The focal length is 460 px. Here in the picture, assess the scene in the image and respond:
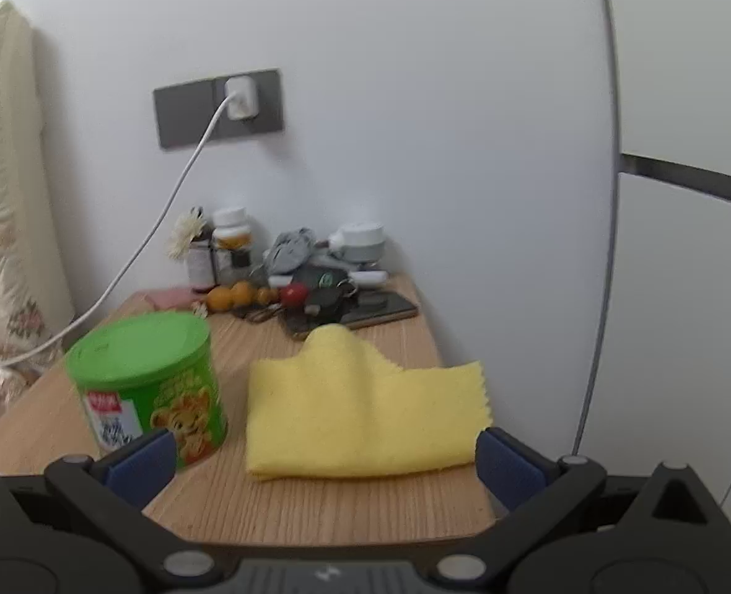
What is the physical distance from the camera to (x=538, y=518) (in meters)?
0.066

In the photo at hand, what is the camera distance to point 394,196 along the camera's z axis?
2.008 feet

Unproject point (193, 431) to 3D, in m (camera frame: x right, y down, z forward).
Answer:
(-0.109, 0.086, 0.275)

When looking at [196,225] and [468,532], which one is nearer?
[468,532]

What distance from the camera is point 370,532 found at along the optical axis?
0.225 metres

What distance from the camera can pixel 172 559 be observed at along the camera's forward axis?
53 mm

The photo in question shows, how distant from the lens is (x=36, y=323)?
0.526m

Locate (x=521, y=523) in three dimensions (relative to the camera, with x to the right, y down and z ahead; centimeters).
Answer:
(2.6, 3.5, 6.5)

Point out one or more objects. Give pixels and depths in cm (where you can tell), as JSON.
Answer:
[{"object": "phone", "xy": [368, 313], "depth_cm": 50.0}, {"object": "white charger cable", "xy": [178, 187]}, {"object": "green lidded can", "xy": [149, 381], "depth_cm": 24.6}, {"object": "folded yellow cloth", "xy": [362, 412], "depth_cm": 29.9}, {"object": "wooden bedside table", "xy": [337, 505], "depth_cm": 24.5}]

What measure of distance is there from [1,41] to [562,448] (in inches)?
43.91

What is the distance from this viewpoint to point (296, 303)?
20.15 inches

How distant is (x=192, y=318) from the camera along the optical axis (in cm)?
31.4

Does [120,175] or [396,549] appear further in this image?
[120,175]

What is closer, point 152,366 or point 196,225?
point 152,366

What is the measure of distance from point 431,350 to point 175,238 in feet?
0.995

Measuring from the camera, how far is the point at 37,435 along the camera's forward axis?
30.0cm

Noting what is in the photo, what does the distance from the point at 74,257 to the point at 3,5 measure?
418 millimetres

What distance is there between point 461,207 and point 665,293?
29.9cm
